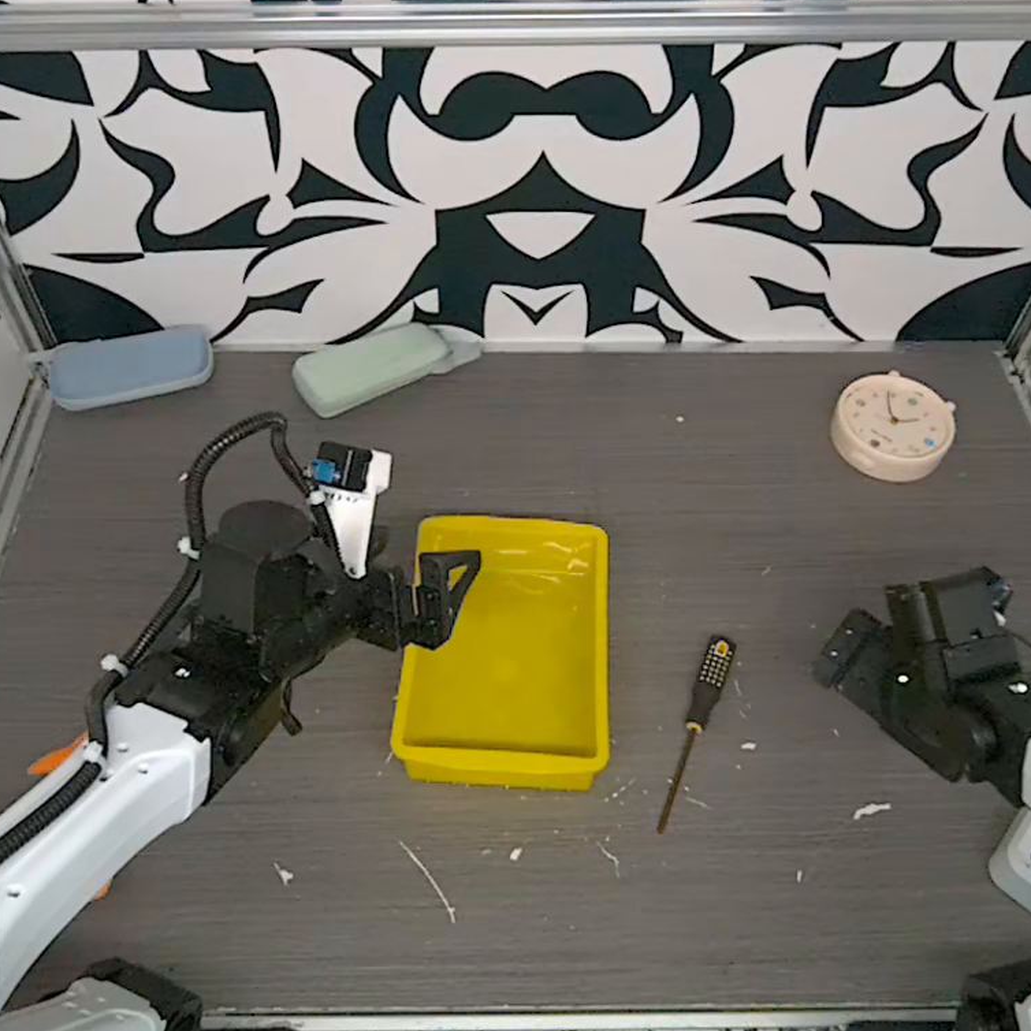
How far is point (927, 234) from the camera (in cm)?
117.0
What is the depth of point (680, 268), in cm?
119.4
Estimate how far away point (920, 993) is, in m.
0.80
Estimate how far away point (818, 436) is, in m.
1.16
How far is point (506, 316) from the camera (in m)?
1.25
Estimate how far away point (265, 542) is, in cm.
63.1
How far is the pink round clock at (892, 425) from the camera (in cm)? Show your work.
Opposite edges: (836, 397), (948, 453)
Actual size ≈ 12.9 cm
Apparent size = √((948 − 836)² + (453 − 397)²) = 125 px
Focal length ≈ 1040 px
Depth = focal length × actual size / apparent size = 1040 × 12.9 / 125 = 107.3 cm
